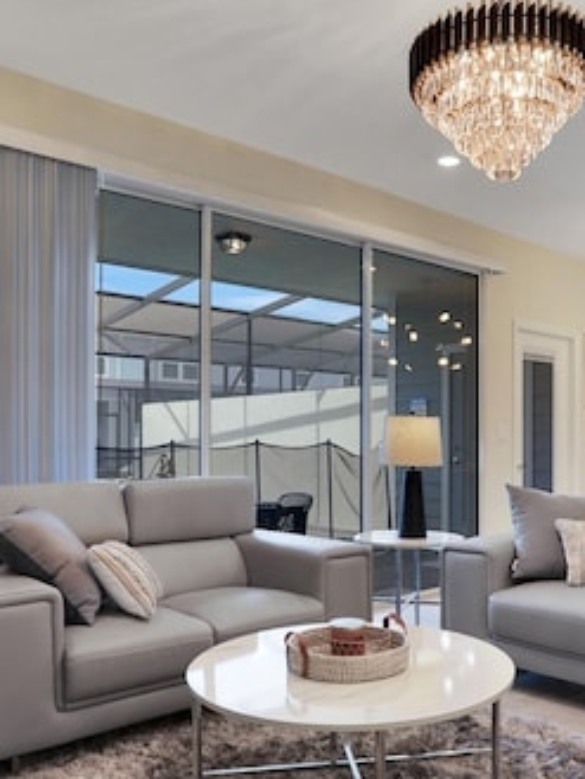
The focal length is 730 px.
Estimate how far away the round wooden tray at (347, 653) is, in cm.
202.1
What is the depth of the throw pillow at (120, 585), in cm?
275.2
